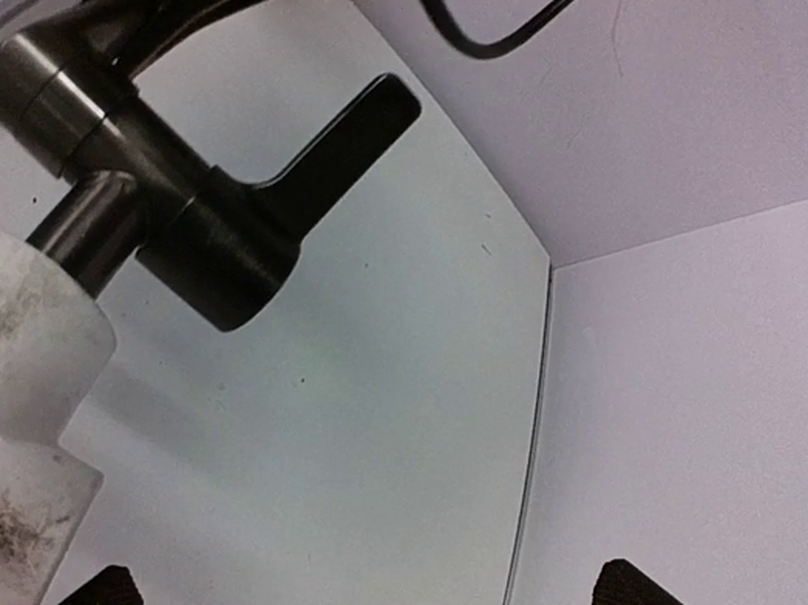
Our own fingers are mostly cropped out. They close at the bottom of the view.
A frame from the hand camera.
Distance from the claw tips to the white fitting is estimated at 3 in.
